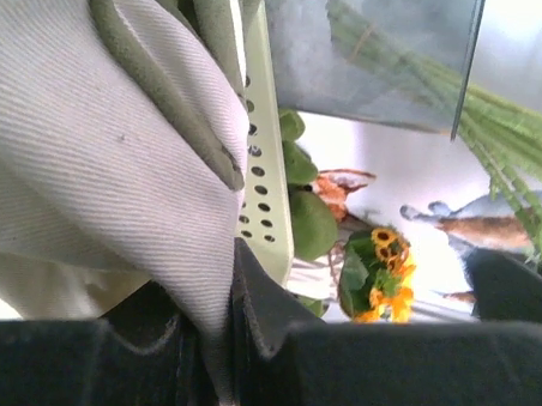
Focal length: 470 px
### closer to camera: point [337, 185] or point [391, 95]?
Between point [337, 185] and point [391, 95], the one closer to the camera is point [391, 95].

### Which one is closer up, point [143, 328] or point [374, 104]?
Out of point [143, 328] and point [374, 104], closest to the camera is point [143, 328].

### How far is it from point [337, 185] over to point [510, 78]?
In the real scene, point [337, 185] and point [510, 78] are separated by 9.5 inches, point to point.

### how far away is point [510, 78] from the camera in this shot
Point [510, 78] sits 14.8 inches from the camera.

